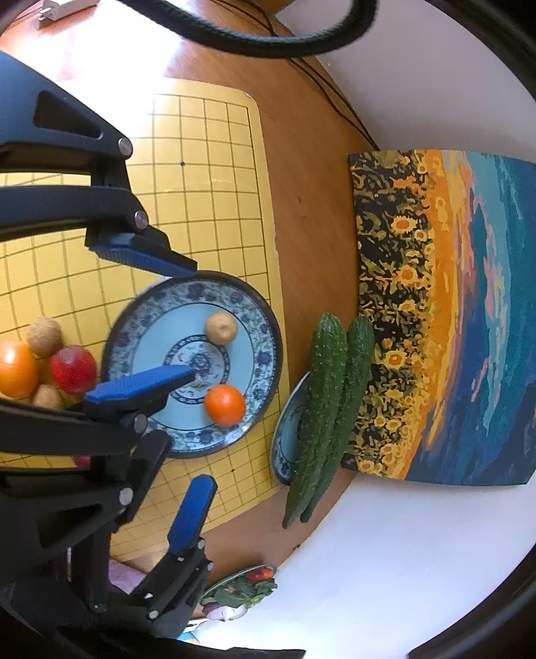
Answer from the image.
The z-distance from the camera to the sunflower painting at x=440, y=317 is 25.2 cm.
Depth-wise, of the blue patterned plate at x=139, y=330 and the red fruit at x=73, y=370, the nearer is the red fruit.
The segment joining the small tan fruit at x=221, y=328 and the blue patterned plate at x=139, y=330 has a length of 5.7 cm.
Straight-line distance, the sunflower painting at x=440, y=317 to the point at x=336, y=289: 14.1 cm.
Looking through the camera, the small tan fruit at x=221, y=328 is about 17.4 cm away.
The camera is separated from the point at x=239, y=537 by 26.4 cm.
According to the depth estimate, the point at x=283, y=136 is 21.1 cm from the camera.
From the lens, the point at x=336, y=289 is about 28.8 cm away.
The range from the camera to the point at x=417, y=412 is 28.7 cm.
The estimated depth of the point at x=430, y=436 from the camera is 27.7 cm.
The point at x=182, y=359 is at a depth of 18.0 cm.
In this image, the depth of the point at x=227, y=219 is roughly 18.9 cm.
